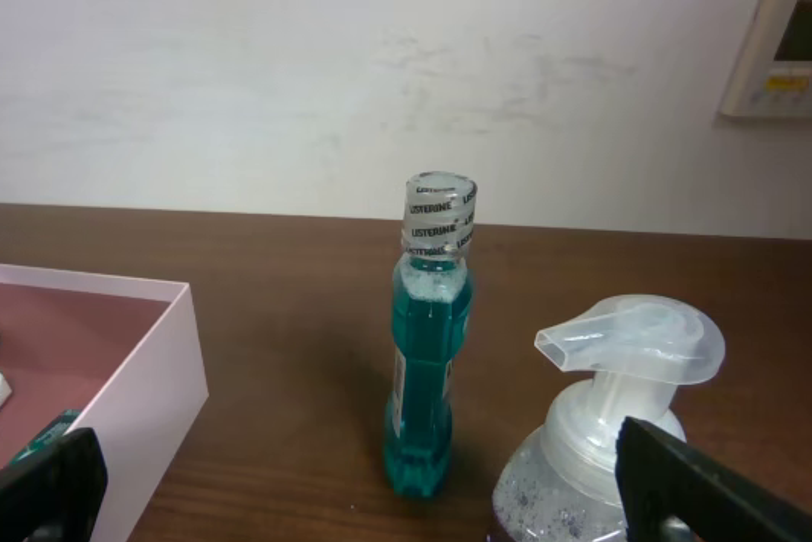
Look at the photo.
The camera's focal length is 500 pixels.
With the small bottle near (644, 341) as the reference, the blue mouthwash bottle near (431, 275) lies to the left in the picture.
Pushing the blue mouthwash bottle near (431, 275) to the small bottle near (644, 341) moves it, in depth from the camera, closer
